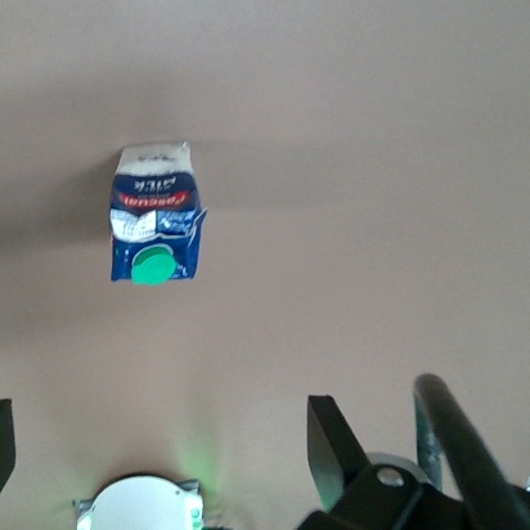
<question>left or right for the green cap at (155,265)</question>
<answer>Left.</answer>
